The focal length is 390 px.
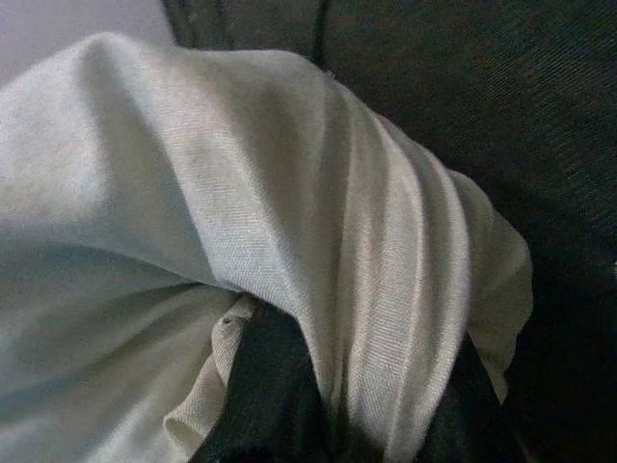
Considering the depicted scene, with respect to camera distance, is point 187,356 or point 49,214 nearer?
point 49,214

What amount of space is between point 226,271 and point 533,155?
129 millimetres

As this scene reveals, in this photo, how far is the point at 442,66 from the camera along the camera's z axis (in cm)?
16.8

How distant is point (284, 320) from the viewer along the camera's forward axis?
0.067 metres

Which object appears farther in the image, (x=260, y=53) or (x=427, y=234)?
(x=260, y=53)

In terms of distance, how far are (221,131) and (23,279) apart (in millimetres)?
46

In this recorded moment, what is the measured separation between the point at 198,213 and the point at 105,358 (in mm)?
49

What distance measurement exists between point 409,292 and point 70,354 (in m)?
0.072

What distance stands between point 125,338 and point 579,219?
0.484ft

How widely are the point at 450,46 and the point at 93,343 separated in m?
0.163

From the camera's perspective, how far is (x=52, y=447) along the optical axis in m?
0.089

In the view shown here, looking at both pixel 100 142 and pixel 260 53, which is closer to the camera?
pixel 100 142

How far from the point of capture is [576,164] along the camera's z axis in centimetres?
13.1

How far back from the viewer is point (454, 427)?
5.5 centimetres

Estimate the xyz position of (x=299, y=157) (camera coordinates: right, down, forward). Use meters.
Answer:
(-0.002, -0.012, 0.069)

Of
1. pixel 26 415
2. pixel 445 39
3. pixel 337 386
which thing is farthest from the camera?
pixel 445 39

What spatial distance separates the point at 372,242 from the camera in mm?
66

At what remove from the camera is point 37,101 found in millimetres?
70

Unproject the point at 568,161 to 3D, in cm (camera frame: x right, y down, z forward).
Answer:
(8.8, -2.3, 13.3)

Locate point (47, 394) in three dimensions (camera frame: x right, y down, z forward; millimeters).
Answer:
(-57, 37, 86)

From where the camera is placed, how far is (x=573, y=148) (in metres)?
0.130

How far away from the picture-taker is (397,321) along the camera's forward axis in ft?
0.198

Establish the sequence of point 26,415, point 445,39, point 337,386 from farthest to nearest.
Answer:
point 445,39
point 26,415
point 337,386
